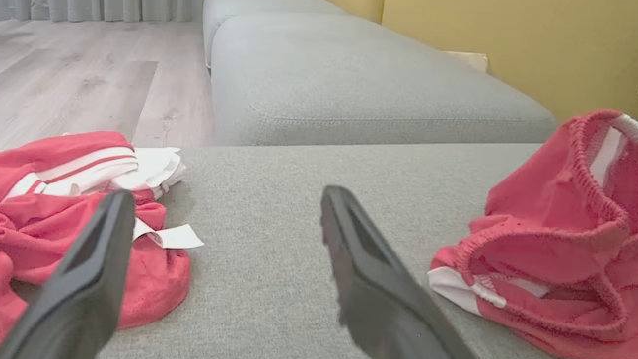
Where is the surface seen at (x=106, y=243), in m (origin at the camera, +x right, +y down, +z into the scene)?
(-0.038, 0.012, 0.081)

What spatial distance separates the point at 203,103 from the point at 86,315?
73.73 inches

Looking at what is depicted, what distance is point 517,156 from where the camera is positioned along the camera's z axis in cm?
57.7

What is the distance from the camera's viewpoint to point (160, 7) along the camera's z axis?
3621 millimetres

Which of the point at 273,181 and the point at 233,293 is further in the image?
the point at 273,181

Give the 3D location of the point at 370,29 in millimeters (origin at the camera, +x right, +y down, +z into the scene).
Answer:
(144, -437, 1430)

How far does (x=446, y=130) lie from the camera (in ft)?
2.720

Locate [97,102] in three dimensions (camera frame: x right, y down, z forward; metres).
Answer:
(-0.861, -0.304, 1.754)

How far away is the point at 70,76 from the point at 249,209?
2.043 metres

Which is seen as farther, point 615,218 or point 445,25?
point 445,25

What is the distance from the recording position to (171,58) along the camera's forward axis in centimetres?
251.6

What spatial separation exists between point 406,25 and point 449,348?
1643mm

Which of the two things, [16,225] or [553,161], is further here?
[553,161]

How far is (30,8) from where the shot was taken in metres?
3.352

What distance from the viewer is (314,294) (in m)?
0.320

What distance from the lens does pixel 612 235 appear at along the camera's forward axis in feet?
0.905

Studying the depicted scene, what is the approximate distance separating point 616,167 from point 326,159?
0.270 meters

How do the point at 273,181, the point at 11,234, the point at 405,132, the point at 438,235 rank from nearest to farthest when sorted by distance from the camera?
the point at 11,234, the point at 438,235, the point at 273,181, the point at 405,132

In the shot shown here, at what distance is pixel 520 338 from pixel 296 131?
0.512 meters

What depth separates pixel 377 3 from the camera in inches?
72.80

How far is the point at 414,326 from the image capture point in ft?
0.242

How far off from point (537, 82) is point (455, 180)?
64.3 centimetres

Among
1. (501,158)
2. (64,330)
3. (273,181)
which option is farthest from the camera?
(501,158)
